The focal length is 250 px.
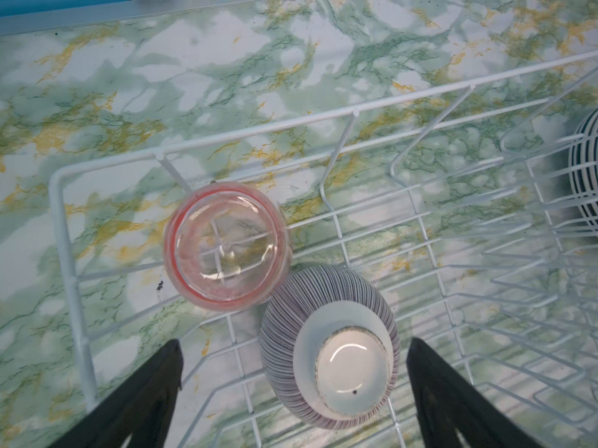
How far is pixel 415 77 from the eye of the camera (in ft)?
0.945

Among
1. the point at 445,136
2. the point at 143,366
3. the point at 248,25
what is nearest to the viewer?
the point at 143,366

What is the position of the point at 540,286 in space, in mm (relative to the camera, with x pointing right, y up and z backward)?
(266, -64, -288)

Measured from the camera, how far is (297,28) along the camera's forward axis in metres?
0.270

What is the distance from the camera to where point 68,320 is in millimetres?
212

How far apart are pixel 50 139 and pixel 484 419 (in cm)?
33.4

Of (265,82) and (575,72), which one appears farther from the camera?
(575,72)

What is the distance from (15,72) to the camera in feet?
0.719

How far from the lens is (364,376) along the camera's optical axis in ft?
0.529

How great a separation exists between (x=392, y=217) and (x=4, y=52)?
40.3 centimetres

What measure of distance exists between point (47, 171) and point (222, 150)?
15.4 cm

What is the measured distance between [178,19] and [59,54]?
0.116 m

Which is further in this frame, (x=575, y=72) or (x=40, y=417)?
(x=575, y=72)

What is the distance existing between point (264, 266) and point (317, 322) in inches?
2.66

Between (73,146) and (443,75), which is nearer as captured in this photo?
(73,146)

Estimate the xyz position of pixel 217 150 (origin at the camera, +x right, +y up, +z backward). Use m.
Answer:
(-0.081, 0.070, -0.244)

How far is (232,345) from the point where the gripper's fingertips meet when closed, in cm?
15.5

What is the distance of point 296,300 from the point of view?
188mm

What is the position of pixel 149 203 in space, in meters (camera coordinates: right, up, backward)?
(-0.139, 0.019, -0.230)

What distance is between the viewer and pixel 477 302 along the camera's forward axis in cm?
27.3

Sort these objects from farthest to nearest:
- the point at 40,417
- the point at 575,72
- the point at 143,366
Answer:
the point at 575,72 → the point at 40,417 → the point at 143,366

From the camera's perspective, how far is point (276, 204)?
24.9 cm

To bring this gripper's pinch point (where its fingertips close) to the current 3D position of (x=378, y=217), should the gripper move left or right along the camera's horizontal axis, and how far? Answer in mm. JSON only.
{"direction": "right", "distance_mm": 85}

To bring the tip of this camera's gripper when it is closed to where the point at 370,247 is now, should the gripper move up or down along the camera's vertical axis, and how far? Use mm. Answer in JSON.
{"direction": "up", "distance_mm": 24}

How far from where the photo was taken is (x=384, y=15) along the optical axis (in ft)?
0.951

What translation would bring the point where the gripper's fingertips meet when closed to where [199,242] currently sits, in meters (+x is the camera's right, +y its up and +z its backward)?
(-0.046, 0.037, -0.027)

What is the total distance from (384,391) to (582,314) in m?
0.293
